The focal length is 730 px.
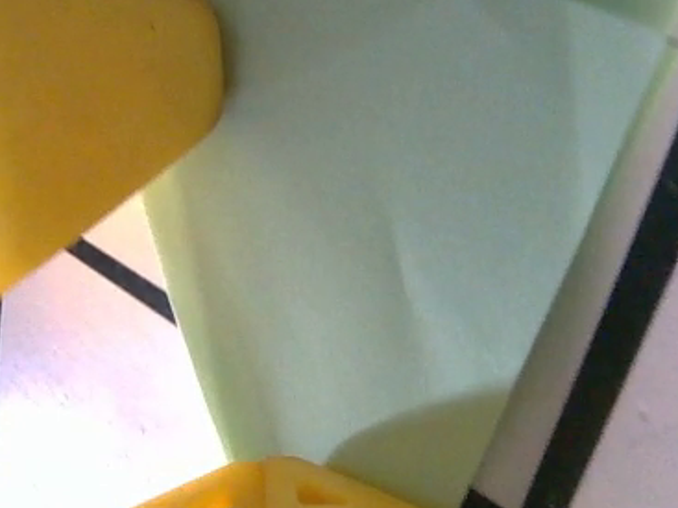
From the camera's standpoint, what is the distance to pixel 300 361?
9.0 centimetres

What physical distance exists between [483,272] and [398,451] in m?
0.023

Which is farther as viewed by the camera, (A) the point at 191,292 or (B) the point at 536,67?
(A) the point at 191,292

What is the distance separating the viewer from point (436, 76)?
7.3cm

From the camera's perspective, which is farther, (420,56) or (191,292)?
(191,292)

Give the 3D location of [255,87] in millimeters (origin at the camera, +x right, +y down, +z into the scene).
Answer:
(-10, -20, 86)

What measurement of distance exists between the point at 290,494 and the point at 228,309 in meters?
0.026

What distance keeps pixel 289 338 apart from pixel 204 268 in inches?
0.62

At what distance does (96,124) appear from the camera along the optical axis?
0.237 ft

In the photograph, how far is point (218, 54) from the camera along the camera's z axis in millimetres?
85

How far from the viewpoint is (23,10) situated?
0.062 m

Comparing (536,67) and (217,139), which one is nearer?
(536,67)

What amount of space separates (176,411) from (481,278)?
5.3 centimetres

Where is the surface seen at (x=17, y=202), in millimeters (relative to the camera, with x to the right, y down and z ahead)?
(-31, -5, 67)

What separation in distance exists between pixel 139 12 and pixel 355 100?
0.025 m

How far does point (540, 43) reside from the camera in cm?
6.7

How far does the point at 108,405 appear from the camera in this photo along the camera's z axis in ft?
0.380

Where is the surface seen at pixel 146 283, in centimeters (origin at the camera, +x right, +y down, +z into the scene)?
(-2.8, 0.4, 10.5)

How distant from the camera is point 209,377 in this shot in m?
0.100

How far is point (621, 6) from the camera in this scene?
63 mm

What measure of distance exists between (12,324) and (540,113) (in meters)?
0.103
